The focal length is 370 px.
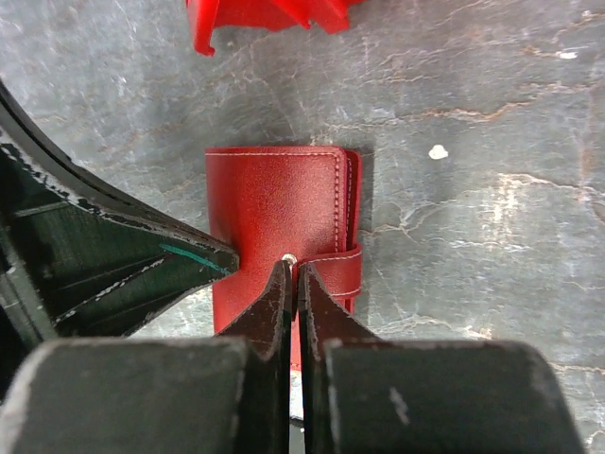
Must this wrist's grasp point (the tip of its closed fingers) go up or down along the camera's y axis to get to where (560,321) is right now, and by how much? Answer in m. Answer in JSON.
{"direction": "down", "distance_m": 0.021}

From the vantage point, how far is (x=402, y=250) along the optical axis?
17.1 cm

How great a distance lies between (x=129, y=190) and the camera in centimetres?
22.1

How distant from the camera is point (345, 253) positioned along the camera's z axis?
162mm

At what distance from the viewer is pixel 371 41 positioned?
159 millimetres

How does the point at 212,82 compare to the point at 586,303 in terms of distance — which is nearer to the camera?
the point at 586,303

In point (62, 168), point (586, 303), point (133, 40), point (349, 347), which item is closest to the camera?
point (349, 347)

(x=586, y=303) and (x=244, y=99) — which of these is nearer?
(x=586, y=303)

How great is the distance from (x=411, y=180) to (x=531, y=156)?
47 mm

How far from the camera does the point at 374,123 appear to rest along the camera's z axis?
0.165 metres

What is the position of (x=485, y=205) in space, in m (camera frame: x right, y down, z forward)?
(0.078, -0.010, 0.155)

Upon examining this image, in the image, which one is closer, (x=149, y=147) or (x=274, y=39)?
(x=274, y=39)

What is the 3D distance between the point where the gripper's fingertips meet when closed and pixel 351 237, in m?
0.034

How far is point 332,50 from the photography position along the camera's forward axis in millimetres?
165

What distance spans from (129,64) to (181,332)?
158mm

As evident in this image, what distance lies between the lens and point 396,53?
0.156m

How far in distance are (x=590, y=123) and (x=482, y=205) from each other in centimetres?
4.7

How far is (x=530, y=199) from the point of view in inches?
5.86

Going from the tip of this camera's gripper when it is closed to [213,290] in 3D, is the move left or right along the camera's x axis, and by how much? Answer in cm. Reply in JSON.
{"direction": "left", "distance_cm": 4.5}

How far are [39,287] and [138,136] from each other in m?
0.117

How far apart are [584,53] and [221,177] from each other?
15.4 centimetres

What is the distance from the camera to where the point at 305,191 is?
0.530 feet

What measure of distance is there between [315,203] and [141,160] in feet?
0.378

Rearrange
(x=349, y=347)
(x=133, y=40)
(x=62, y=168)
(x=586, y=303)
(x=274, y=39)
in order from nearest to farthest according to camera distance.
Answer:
(x=349, y=347)
(x=62, y=168)
(x=586, y=303)
(x=274, y=39)
(x=133, y=40)

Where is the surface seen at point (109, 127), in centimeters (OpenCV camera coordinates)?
(-11.3, -6.0, 21.7)

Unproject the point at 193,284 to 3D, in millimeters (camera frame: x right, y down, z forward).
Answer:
(-49, 25, 169)

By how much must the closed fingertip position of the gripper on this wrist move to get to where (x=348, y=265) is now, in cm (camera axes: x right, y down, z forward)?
(2.3, -0.2, 1.2)
